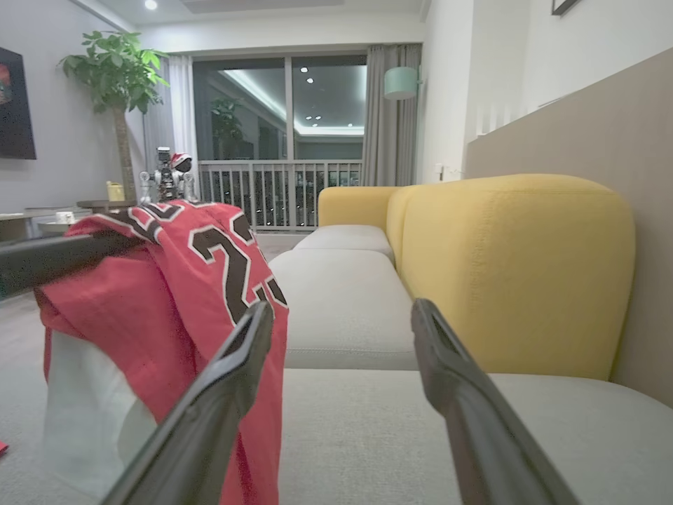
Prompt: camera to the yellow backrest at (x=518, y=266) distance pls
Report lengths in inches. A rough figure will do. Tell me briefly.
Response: Looks like 24in.

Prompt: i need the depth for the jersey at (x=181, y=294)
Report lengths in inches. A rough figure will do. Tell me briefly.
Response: Looks like 8in.

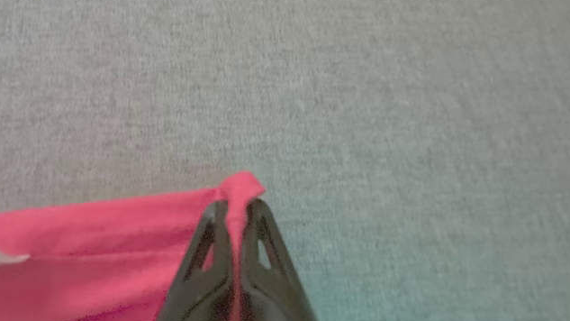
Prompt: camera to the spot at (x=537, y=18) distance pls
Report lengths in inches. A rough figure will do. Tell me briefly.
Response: Looks like 9in.

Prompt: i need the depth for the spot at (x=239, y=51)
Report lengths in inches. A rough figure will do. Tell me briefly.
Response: Looks like 7in.

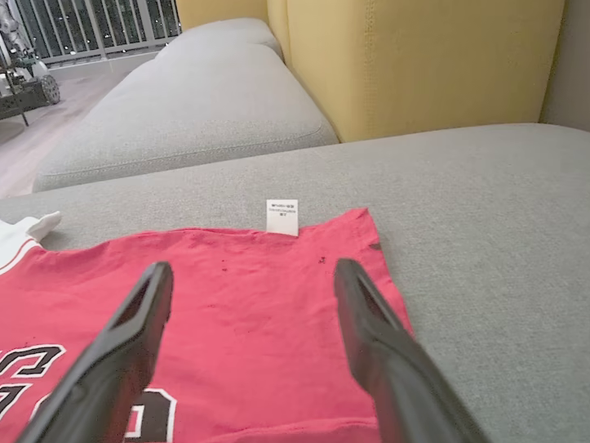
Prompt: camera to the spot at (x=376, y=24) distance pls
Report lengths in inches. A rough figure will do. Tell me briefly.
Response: Looks like 23in.

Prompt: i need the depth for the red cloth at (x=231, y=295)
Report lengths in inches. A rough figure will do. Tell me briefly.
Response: Looks like 11in.

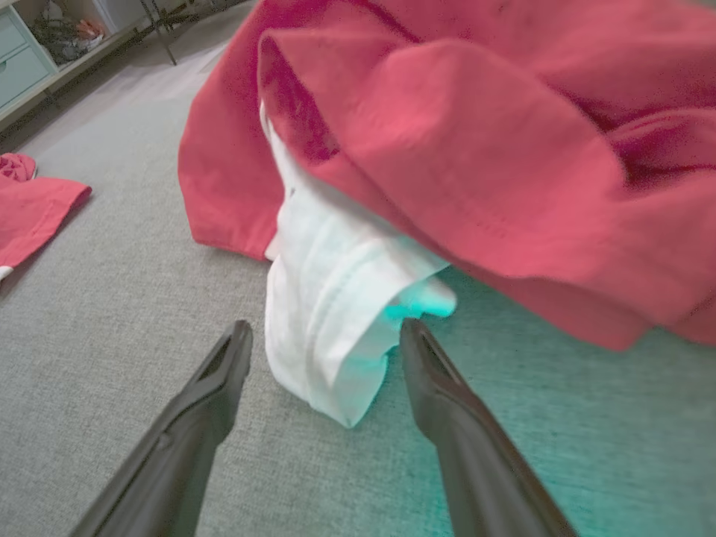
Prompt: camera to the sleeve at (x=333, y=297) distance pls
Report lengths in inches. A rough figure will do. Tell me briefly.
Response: Looks like 4in.

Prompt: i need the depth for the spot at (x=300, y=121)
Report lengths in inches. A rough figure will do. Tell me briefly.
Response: Looks like 5in.

